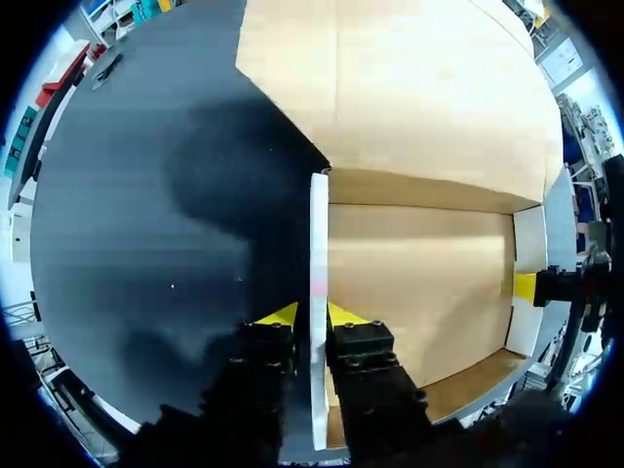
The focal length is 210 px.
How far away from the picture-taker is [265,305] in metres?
0.109

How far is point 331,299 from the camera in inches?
4.67

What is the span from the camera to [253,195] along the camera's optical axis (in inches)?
4.54

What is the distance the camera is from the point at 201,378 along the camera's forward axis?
3.85 inches

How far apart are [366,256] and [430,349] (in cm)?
9.6

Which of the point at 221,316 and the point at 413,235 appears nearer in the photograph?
the point at 221,316

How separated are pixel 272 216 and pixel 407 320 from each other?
112 millimetres

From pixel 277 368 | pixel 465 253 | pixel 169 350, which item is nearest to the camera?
pixel 277 368

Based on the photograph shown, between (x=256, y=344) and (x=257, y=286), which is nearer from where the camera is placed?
(x=256, y=344)

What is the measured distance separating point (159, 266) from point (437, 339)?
20.7 centimetres

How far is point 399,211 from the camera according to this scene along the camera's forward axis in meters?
0.128

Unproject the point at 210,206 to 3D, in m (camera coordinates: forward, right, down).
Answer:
(0.112, -0.062, -0.014)

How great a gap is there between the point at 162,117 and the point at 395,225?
200 mm

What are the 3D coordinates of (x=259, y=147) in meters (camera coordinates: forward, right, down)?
(0.119, -0.034, -0.051)

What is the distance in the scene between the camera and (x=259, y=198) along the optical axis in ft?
0.378

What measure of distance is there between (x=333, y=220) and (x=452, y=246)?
0.095 metres

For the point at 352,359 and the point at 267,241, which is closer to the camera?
the point at 352,359

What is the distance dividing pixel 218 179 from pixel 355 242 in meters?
0.092

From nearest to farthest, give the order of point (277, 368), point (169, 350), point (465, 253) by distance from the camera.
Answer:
point (277, 368), point (169, 350), point (465, 253)

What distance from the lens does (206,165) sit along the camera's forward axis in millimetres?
115

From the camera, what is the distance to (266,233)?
113mm

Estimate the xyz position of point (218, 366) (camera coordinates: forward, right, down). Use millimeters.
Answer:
(101, -61, 88)

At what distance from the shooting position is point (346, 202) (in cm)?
12.4
